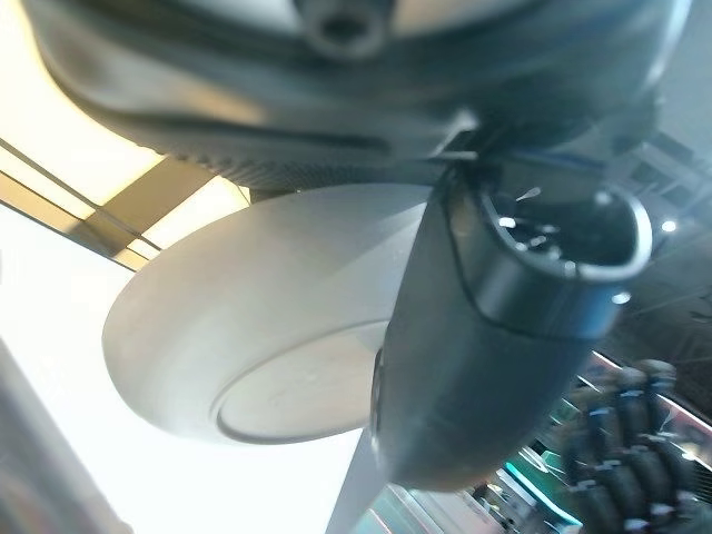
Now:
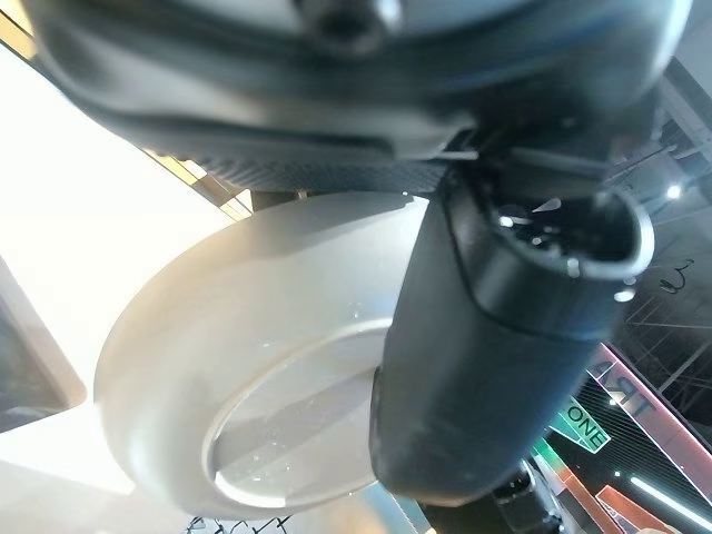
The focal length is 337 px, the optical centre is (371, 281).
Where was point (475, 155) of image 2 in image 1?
on the gripper
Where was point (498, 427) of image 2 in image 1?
on the gripper
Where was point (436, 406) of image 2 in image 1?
on the gripper
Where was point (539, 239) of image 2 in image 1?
on the gripper
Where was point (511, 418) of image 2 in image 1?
on the gripper
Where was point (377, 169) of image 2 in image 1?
on the gripper
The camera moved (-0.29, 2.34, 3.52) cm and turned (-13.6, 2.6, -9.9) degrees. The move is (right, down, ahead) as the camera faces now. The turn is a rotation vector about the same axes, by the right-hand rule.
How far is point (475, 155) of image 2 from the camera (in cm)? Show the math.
In image 1: it moves with the camera, so can't triangulate
Depth ≈ 5.7 cm
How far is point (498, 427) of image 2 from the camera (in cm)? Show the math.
In image 1: it moves with the camera, so can't triangulate
Depth ≈ 6.8 cm
